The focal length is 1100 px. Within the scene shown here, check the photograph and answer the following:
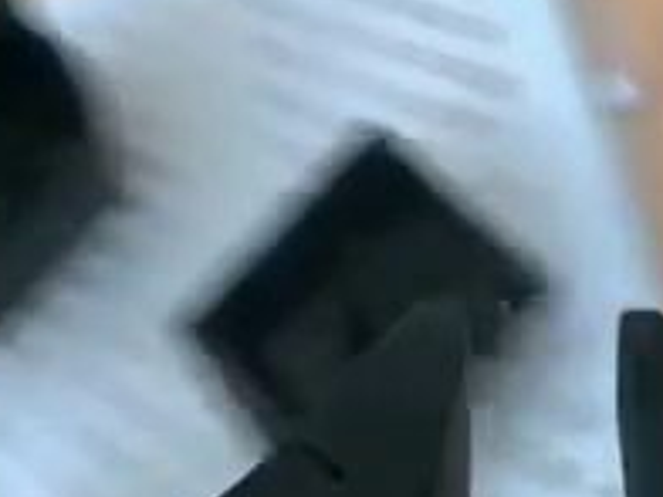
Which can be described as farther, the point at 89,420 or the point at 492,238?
the point at 89,420

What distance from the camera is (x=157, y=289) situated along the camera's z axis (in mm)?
270

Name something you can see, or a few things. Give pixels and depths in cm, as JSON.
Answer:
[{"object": "square plate", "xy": [367, 275], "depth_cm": 22.7}]

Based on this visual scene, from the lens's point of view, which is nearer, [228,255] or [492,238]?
[492,238]

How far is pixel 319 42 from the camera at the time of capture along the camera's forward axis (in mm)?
276

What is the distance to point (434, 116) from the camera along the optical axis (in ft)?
0.81

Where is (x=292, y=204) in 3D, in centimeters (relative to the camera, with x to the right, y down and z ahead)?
(-0.8, -1.0, 23.7)

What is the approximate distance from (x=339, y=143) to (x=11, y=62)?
0.10 metres

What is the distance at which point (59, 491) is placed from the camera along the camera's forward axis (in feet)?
0.85

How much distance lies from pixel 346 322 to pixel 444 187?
0.03 meters

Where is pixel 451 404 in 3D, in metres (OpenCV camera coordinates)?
(0.009, 0.012, 0.084)

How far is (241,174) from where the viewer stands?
27.1 centimetres

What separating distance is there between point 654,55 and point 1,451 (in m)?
0.27

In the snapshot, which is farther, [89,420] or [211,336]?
[89,420]

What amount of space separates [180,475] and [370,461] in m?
0.18

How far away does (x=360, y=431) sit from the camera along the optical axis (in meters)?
0.08

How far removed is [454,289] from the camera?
21.3cm

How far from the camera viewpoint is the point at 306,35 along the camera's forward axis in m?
0.28
